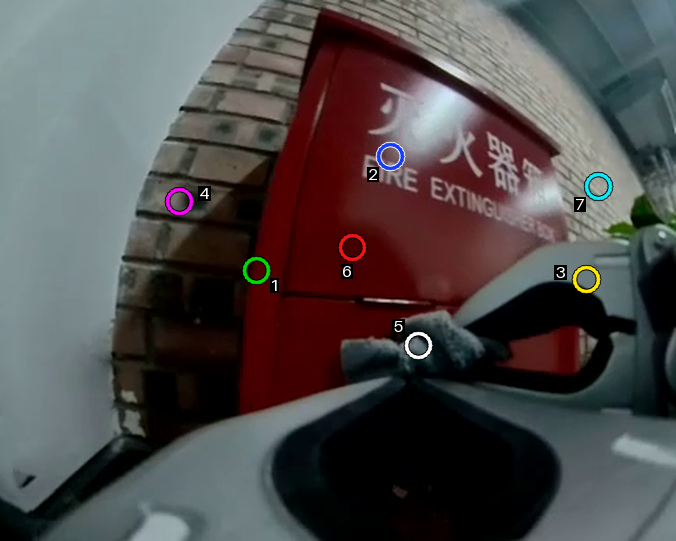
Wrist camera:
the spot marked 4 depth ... 298mm
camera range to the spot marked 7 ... 701mm
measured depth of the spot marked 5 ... 101mm
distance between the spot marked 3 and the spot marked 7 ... 1439mm
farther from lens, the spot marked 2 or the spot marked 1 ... the spot marked 2
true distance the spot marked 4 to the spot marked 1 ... 266mm
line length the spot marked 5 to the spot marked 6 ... 64mm
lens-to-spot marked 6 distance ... 133mm
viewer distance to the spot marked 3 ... 65mm
